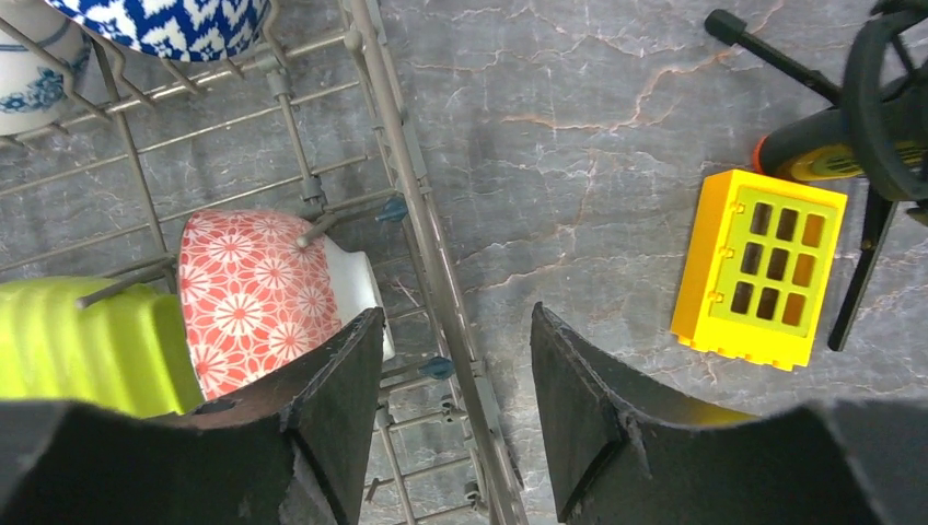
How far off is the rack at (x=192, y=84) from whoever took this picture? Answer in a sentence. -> In camera coordinates, the rack at (x=192, y=84) has a depth of 11.1 inches.
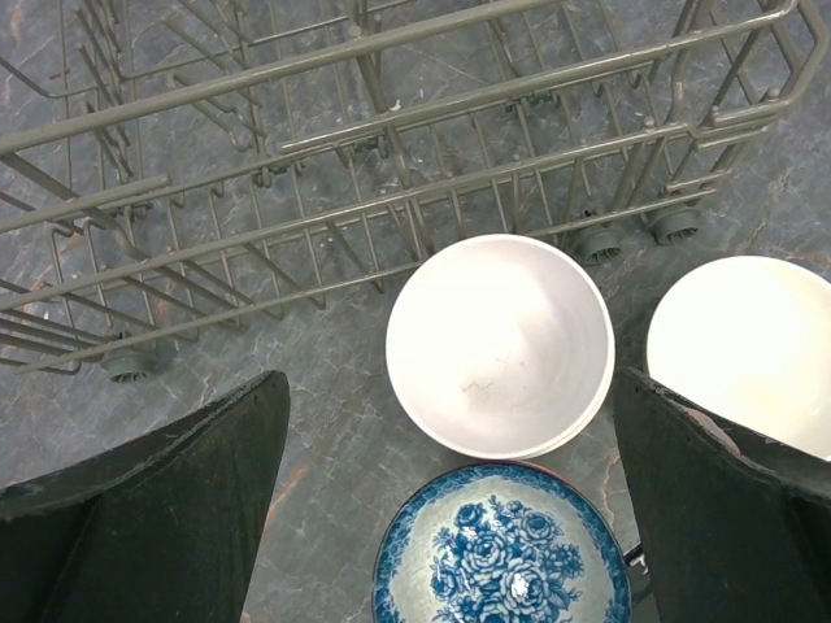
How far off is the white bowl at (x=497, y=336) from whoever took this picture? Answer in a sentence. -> In camera coordinates, the white bowl at (x=497, y=336) has a depth of 12.6 inches.
